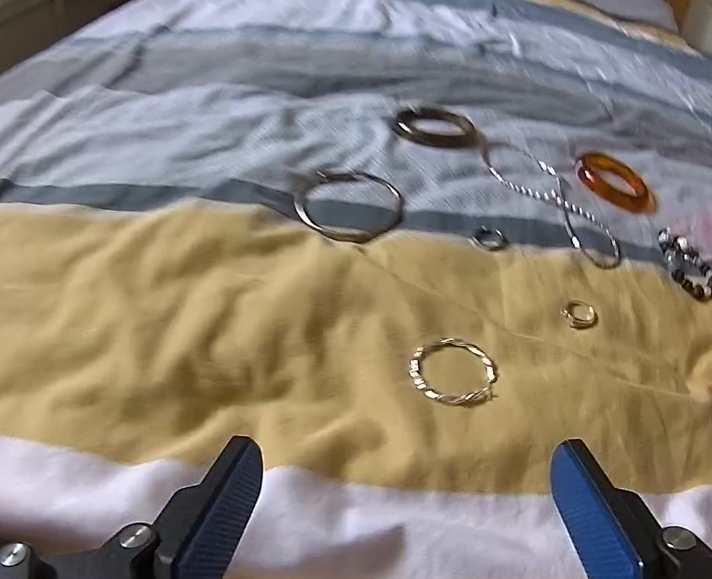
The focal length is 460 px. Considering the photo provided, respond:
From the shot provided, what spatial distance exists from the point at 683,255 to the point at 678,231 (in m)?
0.039

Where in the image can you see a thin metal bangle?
(350,207)

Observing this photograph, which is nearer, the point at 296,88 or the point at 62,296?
the point at 62,296

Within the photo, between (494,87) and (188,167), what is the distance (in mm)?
348

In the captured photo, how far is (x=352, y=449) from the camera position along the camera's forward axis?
185 millimetres

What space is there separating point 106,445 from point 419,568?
5.79 inches

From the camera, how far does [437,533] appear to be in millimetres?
155

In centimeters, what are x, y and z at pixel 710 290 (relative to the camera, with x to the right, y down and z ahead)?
(25.5, -0.4, 26.2)

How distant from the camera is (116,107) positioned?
0.402 meters

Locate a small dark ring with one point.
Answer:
(488, 239)

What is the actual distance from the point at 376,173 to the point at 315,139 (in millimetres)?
67

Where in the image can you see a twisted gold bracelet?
(455, 382)

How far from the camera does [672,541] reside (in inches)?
2.30

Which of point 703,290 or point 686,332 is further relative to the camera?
point 703,290

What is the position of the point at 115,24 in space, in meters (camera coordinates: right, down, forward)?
(-0.462, -0.498, 0.672)

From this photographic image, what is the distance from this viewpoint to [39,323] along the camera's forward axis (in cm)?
22.8

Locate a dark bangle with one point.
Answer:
(435,127)

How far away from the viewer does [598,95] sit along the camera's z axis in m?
0.531

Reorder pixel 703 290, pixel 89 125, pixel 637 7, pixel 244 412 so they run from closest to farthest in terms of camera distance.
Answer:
pixel 244 412, pixel 703 290, pixel 89 125, pixel 637 7

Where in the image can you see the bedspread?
[98,291]

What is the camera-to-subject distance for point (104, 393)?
0.658ft

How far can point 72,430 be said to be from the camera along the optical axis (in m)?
0.185

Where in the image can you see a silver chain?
(577, 209)
